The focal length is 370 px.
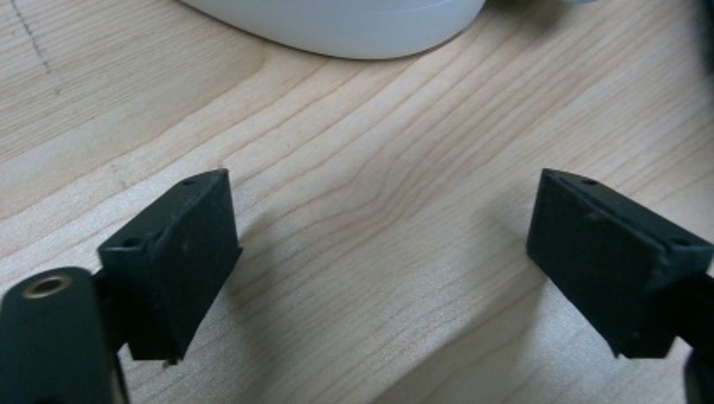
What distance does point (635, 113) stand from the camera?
4.64 inches

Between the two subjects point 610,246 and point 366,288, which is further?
point 366,288

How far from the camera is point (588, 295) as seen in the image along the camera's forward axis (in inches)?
2.87

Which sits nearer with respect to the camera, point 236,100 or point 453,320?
point 453,320

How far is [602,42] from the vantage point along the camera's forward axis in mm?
130

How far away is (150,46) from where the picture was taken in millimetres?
129

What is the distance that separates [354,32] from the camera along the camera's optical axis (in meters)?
0.11

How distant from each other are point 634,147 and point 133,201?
0.15 m

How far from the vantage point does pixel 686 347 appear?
0.09 m

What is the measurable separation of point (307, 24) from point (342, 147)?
0.132 ft

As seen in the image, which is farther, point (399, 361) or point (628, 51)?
point (628, 51)

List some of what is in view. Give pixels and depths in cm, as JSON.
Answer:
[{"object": "bin", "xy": [337, 26], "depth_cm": 11.2}]

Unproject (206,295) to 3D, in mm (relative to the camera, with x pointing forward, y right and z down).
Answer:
(76, -31, 20)

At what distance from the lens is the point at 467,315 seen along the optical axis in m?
0.09

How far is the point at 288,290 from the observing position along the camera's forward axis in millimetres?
95

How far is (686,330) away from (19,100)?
0.604 ft

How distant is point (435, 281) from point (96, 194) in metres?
0.10

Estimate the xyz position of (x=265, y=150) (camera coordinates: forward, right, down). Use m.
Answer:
(0.112, -0.028, -0.016)
